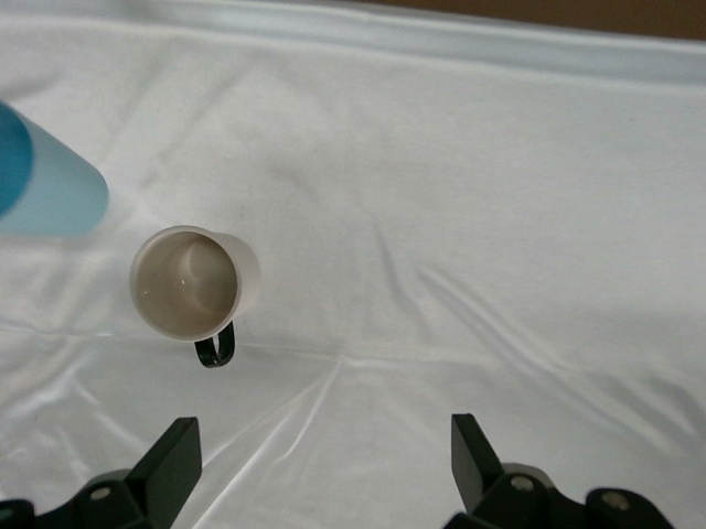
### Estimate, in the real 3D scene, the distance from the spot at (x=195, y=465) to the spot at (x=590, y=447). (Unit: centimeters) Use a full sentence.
The distance of the spot at (x=195, y=465) from the spot at (x=590, y=447) is about 37.9 cm.

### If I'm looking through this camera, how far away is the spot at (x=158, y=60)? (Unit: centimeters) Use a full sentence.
The z-distance from the camera to the spot at (x=158, y=60) is 39.9 cm.

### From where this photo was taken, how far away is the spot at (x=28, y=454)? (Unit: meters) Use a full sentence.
Seen from the camera, the spot at (x=28, y=454) lies at a depth of 0.398 m.

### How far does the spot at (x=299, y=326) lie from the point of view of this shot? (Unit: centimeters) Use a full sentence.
Looking through the camera, the spot at (x=299, y=326) is about 39.6 cm away.

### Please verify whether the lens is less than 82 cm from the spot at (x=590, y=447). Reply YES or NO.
YES

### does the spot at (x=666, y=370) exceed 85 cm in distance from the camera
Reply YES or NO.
NO

